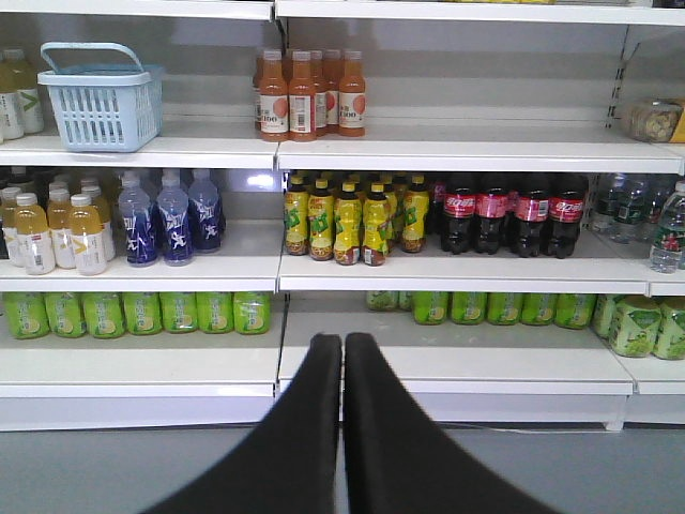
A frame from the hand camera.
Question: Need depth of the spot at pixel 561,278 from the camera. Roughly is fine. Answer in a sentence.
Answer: From the viewpoint of this photo, the spot at pixel 561,278 is 4 feet away.

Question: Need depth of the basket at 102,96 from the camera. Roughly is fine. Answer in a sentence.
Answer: From the viewpoint of this photo, the basket at 102,96 is 3 feet away.

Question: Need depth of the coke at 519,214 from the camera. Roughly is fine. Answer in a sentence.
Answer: From the viewpoint of this photo, the coke at 519,214 is 4 feet away.

